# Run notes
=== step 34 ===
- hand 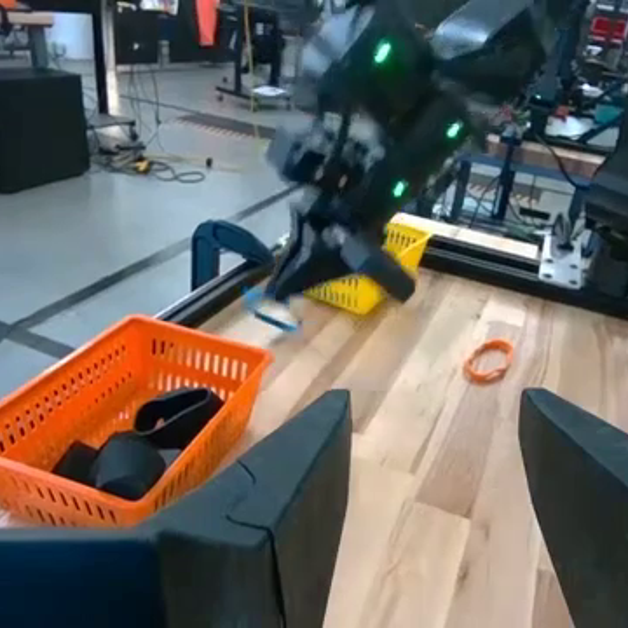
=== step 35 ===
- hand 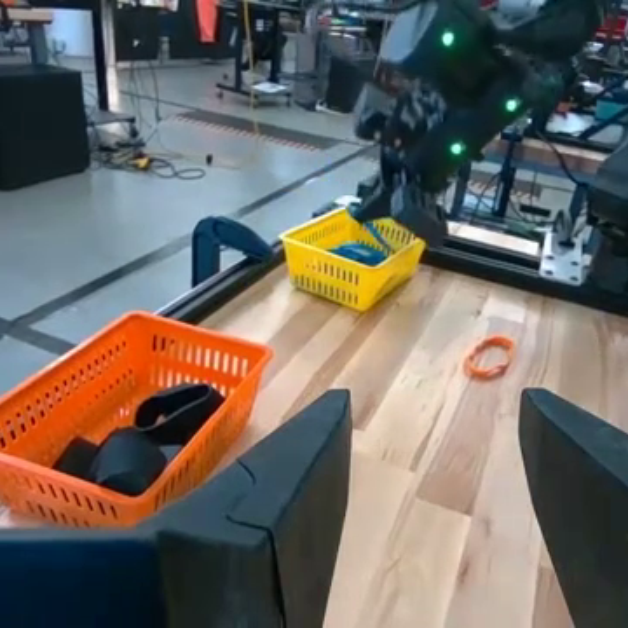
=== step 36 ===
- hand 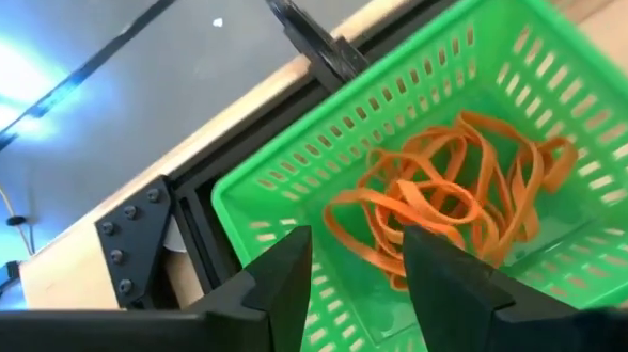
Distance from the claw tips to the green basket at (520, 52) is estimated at 103 mm.
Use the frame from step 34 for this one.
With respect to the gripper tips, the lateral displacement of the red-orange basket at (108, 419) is 202 mm left.
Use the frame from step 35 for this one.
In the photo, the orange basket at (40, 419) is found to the left of the gripper.
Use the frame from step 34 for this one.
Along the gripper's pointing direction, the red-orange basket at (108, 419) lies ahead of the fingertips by 238 mm.
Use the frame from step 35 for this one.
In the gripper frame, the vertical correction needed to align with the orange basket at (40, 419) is 112 mm down.
